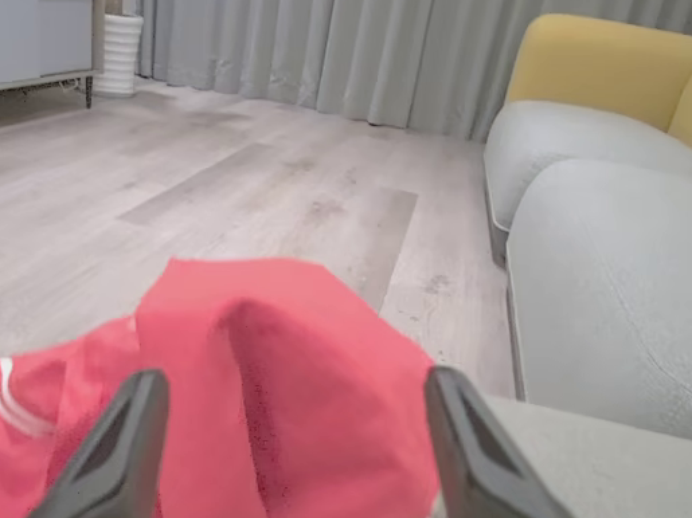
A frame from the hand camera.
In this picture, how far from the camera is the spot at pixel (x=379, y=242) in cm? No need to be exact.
190 centimeters.

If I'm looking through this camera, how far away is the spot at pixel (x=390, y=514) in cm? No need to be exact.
24 centimeters.

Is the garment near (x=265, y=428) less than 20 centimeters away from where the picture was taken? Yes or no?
No.

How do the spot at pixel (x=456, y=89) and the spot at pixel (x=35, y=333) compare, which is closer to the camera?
The spot at pixel (x=35, y=333).

